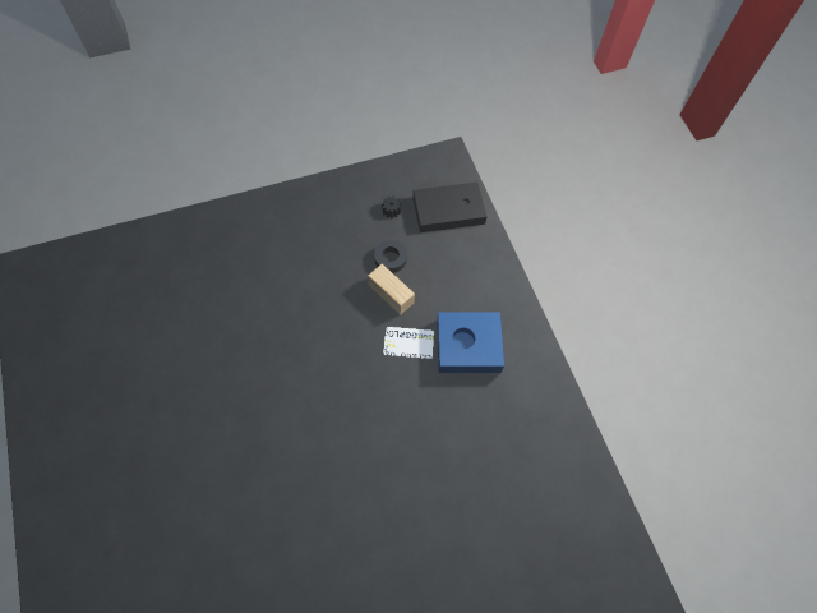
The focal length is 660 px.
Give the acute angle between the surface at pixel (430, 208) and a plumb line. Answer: 90 degrees
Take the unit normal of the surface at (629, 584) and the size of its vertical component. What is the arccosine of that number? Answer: 0 degrees
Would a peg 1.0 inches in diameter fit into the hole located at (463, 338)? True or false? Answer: True
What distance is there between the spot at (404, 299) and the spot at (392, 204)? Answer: 8.3 inches
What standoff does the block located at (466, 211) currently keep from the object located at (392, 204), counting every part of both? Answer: 1.1 inches
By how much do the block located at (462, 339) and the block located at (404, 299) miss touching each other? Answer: 2.1 inches
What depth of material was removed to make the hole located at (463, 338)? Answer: 0.8 inches
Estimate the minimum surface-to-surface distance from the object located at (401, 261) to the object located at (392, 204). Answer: 2.4 inches
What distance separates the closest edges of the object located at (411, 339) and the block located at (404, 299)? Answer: 1.0 inches
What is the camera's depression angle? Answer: 64 degrees
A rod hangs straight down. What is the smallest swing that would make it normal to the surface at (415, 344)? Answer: 0 degrees
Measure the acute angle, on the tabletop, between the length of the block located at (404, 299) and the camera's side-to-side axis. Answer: 45 degrees
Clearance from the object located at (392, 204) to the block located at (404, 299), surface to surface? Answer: 4.9 inches
